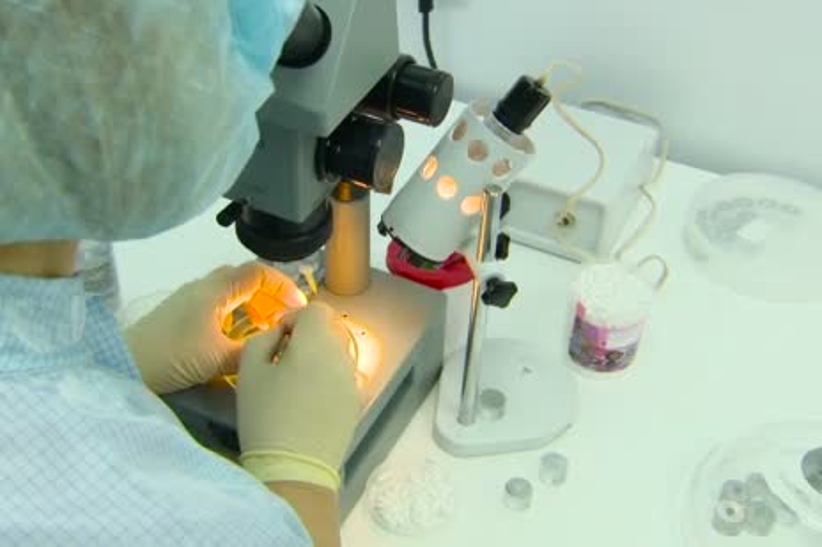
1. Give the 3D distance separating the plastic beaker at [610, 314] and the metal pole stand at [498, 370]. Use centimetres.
I get 10.1cm.
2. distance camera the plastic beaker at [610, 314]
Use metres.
Maybe 1.081m.
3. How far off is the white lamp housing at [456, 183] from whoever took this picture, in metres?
The depth is 0.934m.
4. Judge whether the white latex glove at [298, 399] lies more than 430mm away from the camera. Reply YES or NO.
YES
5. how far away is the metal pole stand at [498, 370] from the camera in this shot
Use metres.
Depth: 1.115m.
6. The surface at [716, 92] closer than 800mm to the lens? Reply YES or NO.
NO
